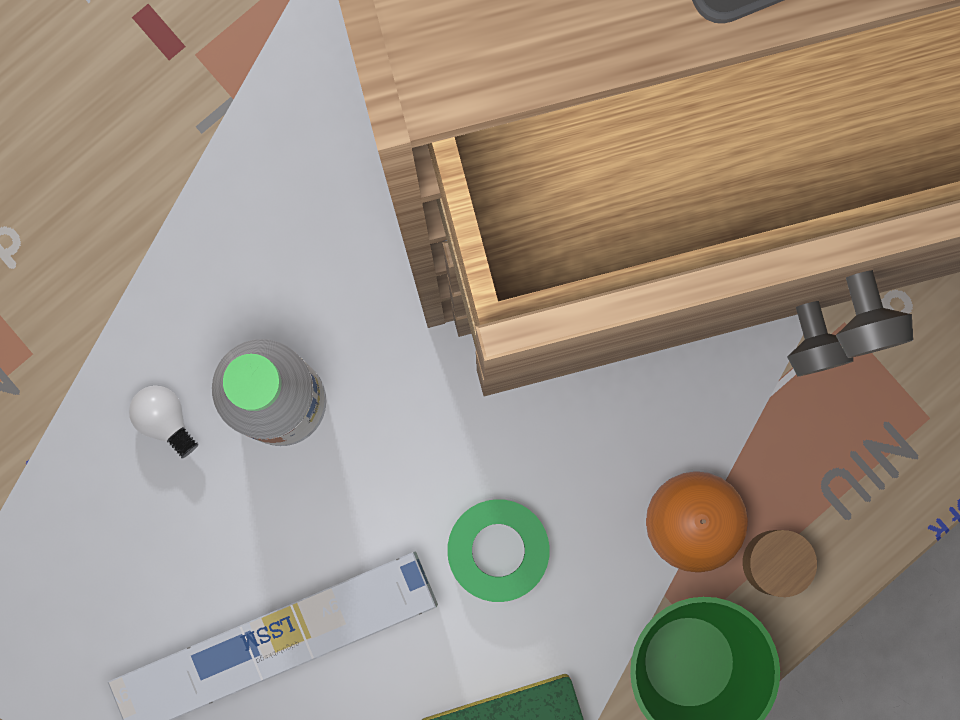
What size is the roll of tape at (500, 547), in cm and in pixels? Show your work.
True size ~ 6.1 cm
Opposite edges: (462, 586), (534, 514)
Size in the image = sqrt((534 - 462)**2 + (586 - 514)**2) = 102 px
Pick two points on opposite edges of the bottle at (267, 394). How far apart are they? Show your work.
True size ~ 5.3 cm
Opposite edges: (234, 428), (302, 360)
Size in the image = sqrt((302 - 234)**2 + (428 - 360)**2) = 96 px
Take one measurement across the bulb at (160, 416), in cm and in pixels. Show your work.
True size ~ 4.7 cm
Opposite edges: (137, 393), (193, 449)
Size in the image = sqrt((193 - 137)**2 + (449 - 393)**2) = 79 px
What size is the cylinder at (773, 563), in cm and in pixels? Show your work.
True size ~ 4.3 cm
Opposite edges: (742, 563), (816, 563)
Size in the image = 816 - 742 = 74 px
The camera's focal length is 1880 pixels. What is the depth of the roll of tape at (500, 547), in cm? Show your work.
Distance = focal length * true size / size in the image = 1880 * 6.1 / 102 = 112.4 cm
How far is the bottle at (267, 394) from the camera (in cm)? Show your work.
Distance = focal length * true size / size in the image = 1880 * 5.3 / 96 = 103.8 cm
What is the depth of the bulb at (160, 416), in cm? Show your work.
Distance = focal length * true size / size in the image = 1880 * 4.7 / 79 = 111.8 cm
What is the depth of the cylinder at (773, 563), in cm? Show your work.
Distance = focal length * true size / size in the image = 1880 * 4.3 / 74 = 109.2 cm
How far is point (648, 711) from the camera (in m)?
1.054
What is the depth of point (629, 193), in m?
0.724
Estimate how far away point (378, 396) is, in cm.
115.6
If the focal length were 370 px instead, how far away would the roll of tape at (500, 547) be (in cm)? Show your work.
Distance = focal length * true size / size in the image = 370 * 6.1 / 102 = 22.1 cm
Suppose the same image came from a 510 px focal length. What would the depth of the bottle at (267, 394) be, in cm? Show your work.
Distance = focal length * true size / size in the image = 510 * 5.3 / 96 = 28.2 cm
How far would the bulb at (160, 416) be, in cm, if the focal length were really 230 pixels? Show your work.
Distance = focal length * true size / size in the image = 230 * 4.7 / 79 = 13.7 cm
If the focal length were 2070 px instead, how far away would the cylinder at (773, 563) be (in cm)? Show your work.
Distance = focal length * true size / size in the image = 2070 * 4.3 / 74 = 120.3 cm
